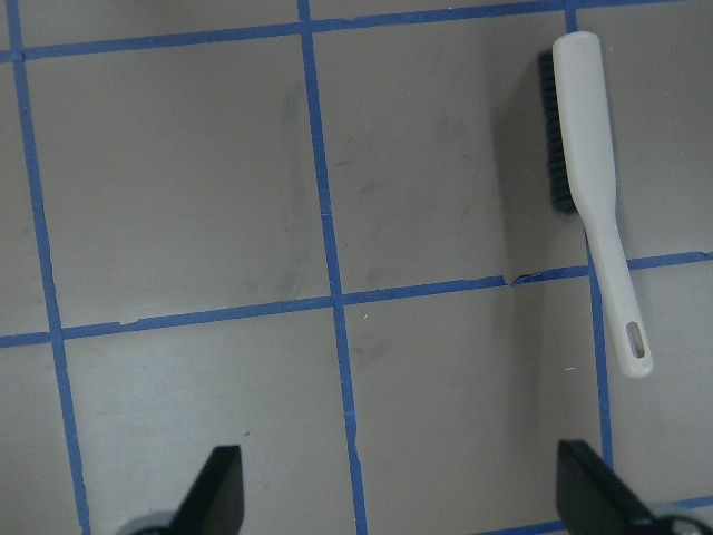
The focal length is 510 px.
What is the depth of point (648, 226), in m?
0.481
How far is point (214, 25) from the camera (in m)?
0.444
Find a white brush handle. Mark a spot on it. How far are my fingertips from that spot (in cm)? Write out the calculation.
Where the fingertips would meet: at (398, 457), depth ≈ 16.0 cm
White brush handle: at (583, 106), depth ≈ 42.1 cm
Ahead = object depth - fingertip depth = 42.1 - 16.0 = 26.1 cm
Right of the fingertips ≈ 16.9 cm
Down from the fingertips ≈ -18.9 cm
Straight-line distance = √(ahead² + right² + down²) = √(26.1² + 16.9² + (-18.9)²) = 36.4 cm
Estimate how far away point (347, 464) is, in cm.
47.4
